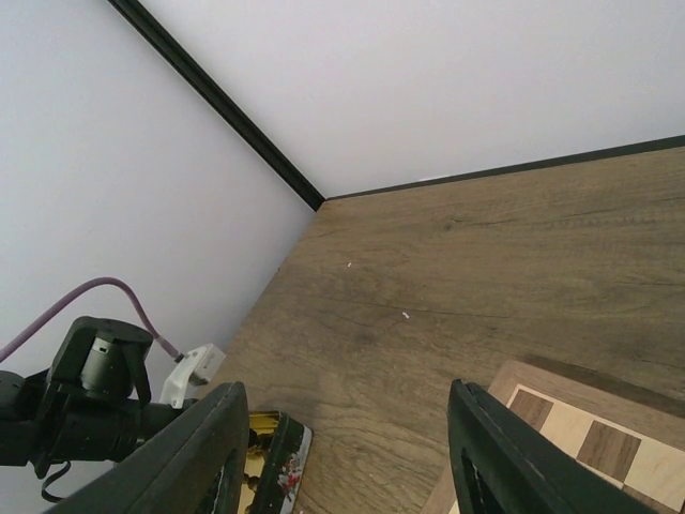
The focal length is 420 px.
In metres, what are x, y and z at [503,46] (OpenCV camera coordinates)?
(0.185, -0.238, 0.469)

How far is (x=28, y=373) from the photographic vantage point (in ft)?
2.14

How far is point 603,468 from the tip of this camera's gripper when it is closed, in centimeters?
26.9

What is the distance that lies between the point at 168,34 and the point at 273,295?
0.51m

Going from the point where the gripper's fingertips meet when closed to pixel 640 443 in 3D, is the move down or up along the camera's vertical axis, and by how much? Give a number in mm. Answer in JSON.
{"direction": "down", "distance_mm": 87}

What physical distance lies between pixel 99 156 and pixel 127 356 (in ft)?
1.57

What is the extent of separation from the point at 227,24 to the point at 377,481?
2.232 ft

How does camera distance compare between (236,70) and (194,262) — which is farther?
(194,262)

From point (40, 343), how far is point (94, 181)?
0.911 feet

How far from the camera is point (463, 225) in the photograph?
56.3cm

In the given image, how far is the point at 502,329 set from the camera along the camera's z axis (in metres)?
0.42

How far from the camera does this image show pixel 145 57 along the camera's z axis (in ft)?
2.48

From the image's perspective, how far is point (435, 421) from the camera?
1.327ft

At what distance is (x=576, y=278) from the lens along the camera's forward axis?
15.86 inches

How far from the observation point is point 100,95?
711mm

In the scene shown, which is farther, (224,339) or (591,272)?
(224,339)

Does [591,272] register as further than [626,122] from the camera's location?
No

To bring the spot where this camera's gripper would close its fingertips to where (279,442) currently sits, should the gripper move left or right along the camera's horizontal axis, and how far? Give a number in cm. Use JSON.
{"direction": "left", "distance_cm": 6.8}

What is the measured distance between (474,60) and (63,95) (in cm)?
64.3

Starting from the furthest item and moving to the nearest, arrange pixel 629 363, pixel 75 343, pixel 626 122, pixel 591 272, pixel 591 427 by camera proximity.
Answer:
pixel 626 122 → pixel 591 272 → pixel 75 343 → pixel 629 363 → pixel 591 427

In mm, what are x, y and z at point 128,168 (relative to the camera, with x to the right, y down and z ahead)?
(-377, -157, 740)

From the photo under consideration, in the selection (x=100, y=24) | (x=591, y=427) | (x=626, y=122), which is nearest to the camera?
(x=591, y=427)

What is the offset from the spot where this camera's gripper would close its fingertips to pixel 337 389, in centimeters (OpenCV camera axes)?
(-0.5, 13.0, 42.5)

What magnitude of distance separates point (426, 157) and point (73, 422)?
0.58 metres

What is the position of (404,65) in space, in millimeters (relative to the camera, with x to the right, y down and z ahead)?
(85, -257, 559)

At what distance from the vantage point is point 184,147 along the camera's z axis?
0.80 metres

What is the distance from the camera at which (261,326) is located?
2.447ft
